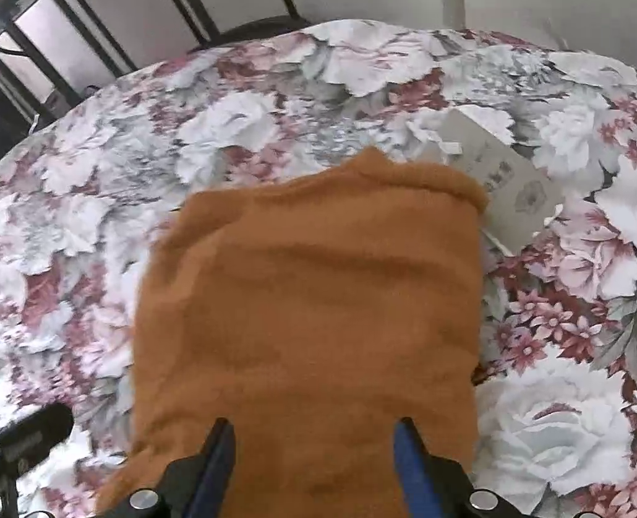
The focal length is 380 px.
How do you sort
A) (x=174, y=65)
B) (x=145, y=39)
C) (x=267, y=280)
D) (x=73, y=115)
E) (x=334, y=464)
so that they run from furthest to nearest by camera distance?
1. (x=145, y=39)
2. (x=73, y=115)
3. (x=174, y=65)
4. (x=267, y=280)
5. (x=334, y=464)

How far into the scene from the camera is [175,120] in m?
0.335

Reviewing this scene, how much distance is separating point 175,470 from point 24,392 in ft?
0.946

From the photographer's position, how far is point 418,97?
0.265 meters

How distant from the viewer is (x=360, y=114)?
0.268m

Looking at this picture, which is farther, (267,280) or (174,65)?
(174,65)

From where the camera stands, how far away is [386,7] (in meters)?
0.664

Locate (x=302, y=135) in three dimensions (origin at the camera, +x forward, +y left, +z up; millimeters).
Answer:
(277, 12, 93)

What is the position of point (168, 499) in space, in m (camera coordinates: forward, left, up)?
(0.068, 0.034, -0.052)

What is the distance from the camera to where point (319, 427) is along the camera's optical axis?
0.455 ft

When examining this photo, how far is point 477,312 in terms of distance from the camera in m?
0.166

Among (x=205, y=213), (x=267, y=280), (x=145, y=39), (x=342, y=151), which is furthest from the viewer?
(x=145, y=39)

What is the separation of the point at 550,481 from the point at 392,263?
129 mm

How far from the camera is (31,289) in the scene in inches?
12.04

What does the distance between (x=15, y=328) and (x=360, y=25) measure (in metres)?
0.448

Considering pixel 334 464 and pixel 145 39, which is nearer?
pixel 334 464

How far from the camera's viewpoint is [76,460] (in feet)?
0.674

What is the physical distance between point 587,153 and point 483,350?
13.6 centimetres

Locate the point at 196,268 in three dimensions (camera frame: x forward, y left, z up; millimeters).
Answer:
(178, 58, -3)

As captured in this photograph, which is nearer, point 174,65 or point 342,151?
point 342,151

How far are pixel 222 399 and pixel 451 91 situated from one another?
25.9cm

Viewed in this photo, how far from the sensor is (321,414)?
0.141m

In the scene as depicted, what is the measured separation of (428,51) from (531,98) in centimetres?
10.2
